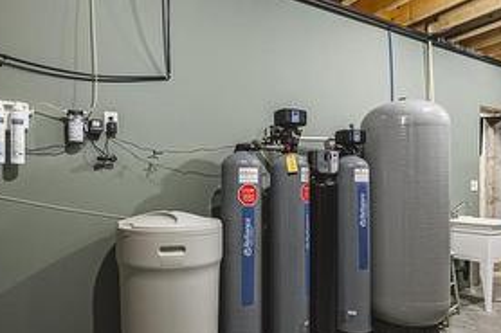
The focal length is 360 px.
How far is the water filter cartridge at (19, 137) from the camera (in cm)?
178.7
